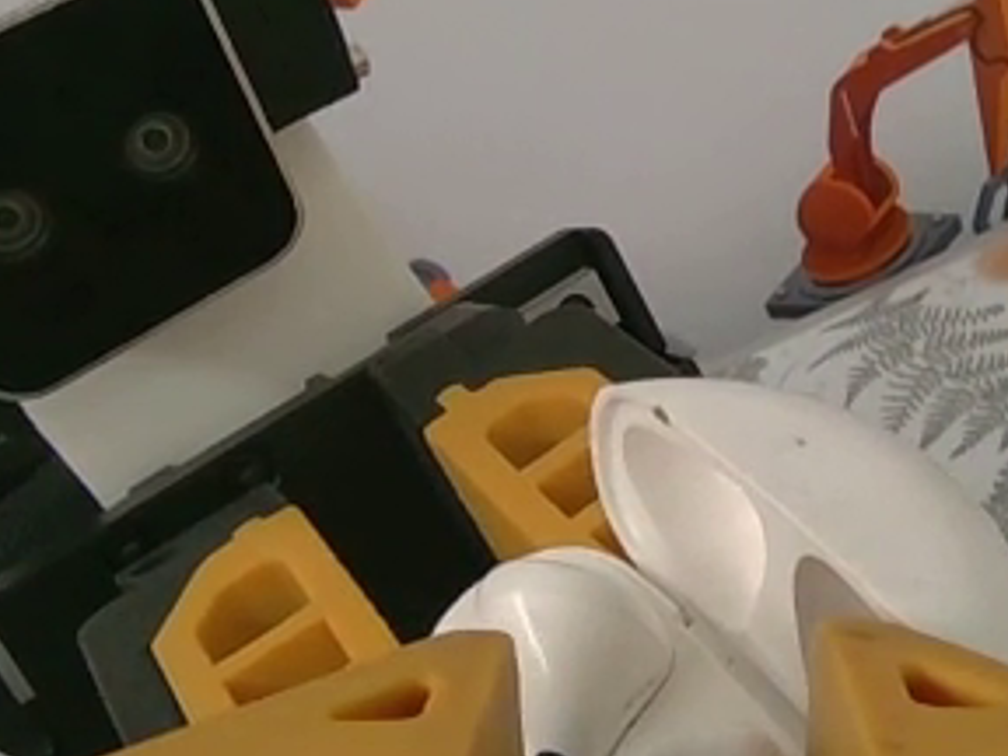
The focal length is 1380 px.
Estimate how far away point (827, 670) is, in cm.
8.6
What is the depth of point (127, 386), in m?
0.173
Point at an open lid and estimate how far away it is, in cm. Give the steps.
Location: (796, 516)
Opposite edges: (727, 632), (898, 441)
Size in the image = sqrt((898 - 727)^2 + (632 - 441)^2) = 256 px
True size: about 1.9 cm
Distance = focal length * true size / size in the image = 1380 * 1.9 / 256 = 10.2 cm
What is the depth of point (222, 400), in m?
0.181
